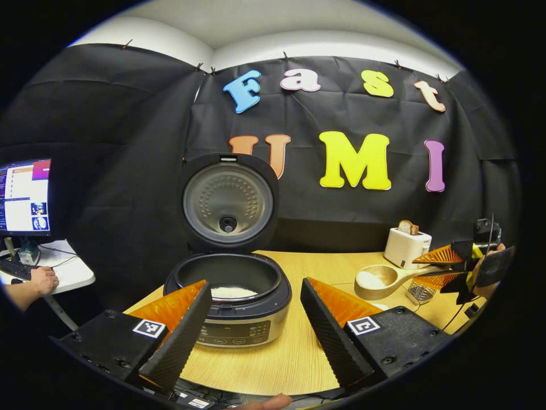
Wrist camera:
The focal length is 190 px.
[request] How much distance separates the camera from the spot at (180, 134), in millimetres? Number only.
[reply] 855
[request] What is the depth value of the spot at (253, 98), in millimetres? Number only.
[reply] 841
[request] Is the camera closer to the spot at (147, 311) than to the spot at (287, 77)?
[reply] Yes.
